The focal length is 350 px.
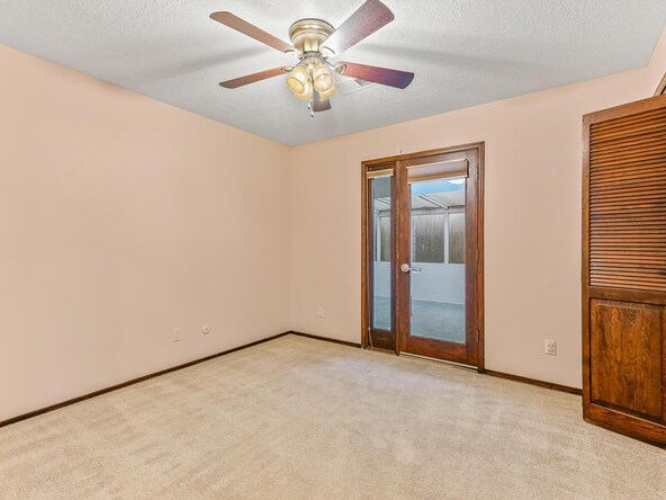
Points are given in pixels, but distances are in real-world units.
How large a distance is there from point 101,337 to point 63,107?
1.75 metres

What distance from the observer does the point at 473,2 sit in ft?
6.11

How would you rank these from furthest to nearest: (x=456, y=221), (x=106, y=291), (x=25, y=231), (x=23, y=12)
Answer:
(x=456, y=221) > (x=106, y=291) > (x=25, y=231) > (x=23, y=12)

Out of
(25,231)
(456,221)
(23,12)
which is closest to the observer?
(23,12)

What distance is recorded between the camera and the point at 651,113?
2093 mm

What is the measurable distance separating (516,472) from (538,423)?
2.05ft

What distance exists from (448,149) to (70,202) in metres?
3.26

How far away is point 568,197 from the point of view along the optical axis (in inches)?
113

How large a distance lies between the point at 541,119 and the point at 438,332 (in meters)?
2.12

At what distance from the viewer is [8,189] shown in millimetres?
2233

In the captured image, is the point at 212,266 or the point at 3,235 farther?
the point at 212,266

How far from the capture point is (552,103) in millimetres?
2920

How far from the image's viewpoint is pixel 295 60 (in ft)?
8.24

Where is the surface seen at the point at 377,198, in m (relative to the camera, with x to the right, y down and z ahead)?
(0.50, -0.58, 3.96)

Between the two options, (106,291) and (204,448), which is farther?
(106,291)

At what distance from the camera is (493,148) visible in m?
3.21

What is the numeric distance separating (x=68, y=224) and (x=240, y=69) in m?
1.71

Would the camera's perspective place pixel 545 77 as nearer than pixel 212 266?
Yes

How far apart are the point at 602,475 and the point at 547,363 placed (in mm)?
1218

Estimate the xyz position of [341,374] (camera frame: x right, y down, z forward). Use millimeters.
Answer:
(75, 1133, 3181)

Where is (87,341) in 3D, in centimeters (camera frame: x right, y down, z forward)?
(-189, 70, 262)

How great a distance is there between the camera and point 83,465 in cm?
183

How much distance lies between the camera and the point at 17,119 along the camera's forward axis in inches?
89.5
